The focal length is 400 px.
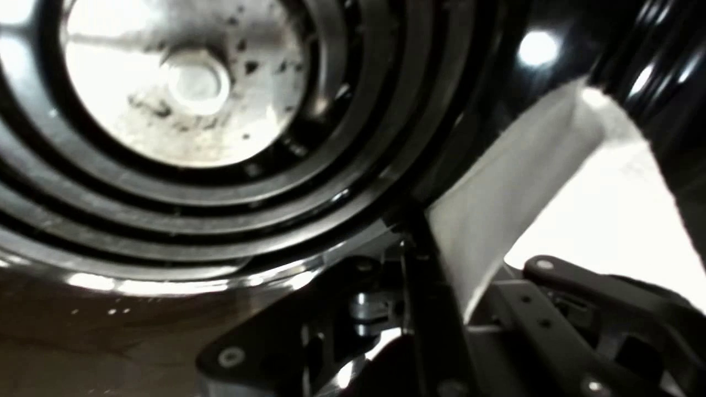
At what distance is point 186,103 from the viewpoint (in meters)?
0.103

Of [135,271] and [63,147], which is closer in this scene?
[63,147]

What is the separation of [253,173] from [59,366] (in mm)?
123

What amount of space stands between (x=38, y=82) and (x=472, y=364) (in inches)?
4.34

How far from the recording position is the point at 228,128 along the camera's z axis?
4.35 inches

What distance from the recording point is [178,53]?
9.5cm

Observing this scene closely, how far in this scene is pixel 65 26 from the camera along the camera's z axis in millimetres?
86

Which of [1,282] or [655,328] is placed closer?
[655,328]

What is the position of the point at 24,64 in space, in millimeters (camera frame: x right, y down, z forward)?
(-72, -30, 88)

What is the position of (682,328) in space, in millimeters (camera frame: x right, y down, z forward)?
(75, 30, 93)

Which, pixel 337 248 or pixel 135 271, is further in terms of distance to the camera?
pixel 337 248

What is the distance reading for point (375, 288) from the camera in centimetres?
11.7

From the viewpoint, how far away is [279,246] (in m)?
0.144

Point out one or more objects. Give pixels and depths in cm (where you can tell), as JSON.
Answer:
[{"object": "burner", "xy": [193, 82], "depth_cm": 10.0}, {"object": "wipe", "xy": [507, 187]}]

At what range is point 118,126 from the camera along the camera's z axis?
10.2 centimetres

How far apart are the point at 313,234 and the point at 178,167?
5.1 centimetres

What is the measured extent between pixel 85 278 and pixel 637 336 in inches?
6.27

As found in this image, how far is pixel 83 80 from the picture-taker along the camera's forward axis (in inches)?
3.67
